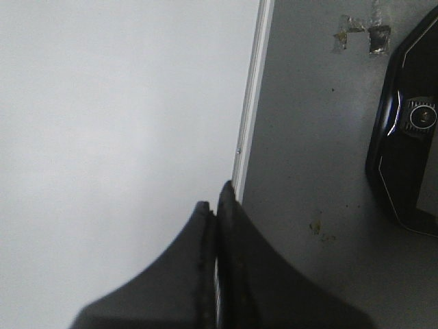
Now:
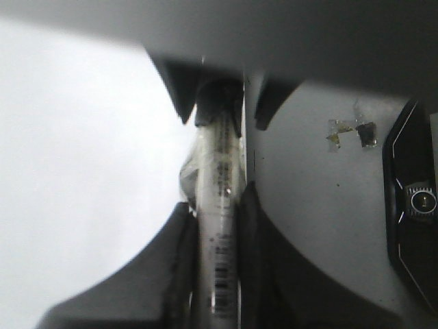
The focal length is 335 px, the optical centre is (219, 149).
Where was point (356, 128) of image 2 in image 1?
[369, 29]
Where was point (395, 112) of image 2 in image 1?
[416, 18]
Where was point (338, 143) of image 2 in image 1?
[344, 44]
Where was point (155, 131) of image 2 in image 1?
out of view
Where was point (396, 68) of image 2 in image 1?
moved
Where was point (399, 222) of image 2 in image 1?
[387, 135]
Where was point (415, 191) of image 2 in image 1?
[417, 105]
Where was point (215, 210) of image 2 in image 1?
moved
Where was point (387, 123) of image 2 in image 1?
[404, 28]
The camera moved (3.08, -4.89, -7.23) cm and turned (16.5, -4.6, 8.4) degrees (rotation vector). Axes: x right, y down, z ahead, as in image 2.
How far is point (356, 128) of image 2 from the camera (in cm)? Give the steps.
Same point in image 1: (369, 29)
Lens distortion: small
With the camera's turn undone = (369, 29) rotated by (-16.5, 4.6, -8.4) degrees = (379, 106)
Disparity in x = 379 - 356 = 23 px
Pixels from centre = 379 - 219 = 160 px
Depth = (focal length * move right - pixels from centre * move ahead) / disparity = (335 * 3.08 - 160 * (-7.23)) / 23 = (1031.8 - (-1156.8)) / 23 = 2188.6 / 23 = 95.2 cm
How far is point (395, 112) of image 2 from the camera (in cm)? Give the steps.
Same point in image 1: (416, 18)
Lens distortion: small
With the camera's turn undone = (416, 18) rotated by (-16.5, 4.6, -8.4) degrees = (422, 89)
Disparity in x = 422 - 395 = 27 px
Pixels from centre = 422 - 219 = 203 px
Depth = (focal length * move right - pixels from centre * move ahead) / disparity = (335 * 3.08 - 203 * (-7.23)) / 27 = (1031.8 - (-1467.69)) / 27 = 2499.49 / 27 = 92.6 cm
